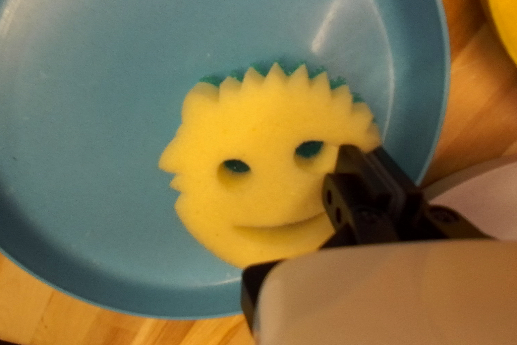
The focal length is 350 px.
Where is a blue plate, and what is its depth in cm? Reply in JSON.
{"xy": [56, 79], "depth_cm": 17.5}
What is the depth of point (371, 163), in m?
0.13
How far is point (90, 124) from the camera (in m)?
0.19
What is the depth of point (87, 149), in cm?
19.3
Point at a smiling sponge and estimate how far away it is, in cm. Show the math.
Position in the image: (250, 153)
Endpoints: (213, 252), (307, 72)
Size in pixels = √((307 − 213)² + (252 − 72)²) = 203 px
Real size ≈ 9.4 cm
Depth = focal length × real size ÷ size in pixels = 350 × 9.4 ÷ 203 = 16.2 cm
